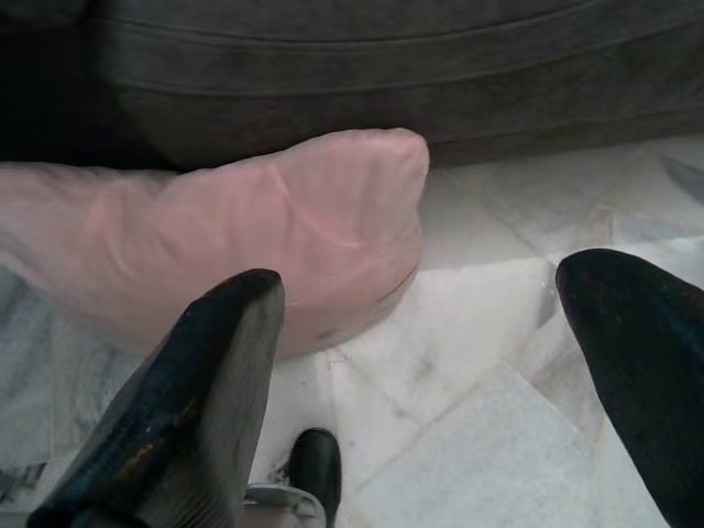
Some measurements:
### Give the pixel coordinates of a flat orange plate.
I can't answer that: there isn't a flat orange plate in the photo.

### Find the pillow. Give the pixel, then the depth in millimetres.
(253, 232), 420 mm

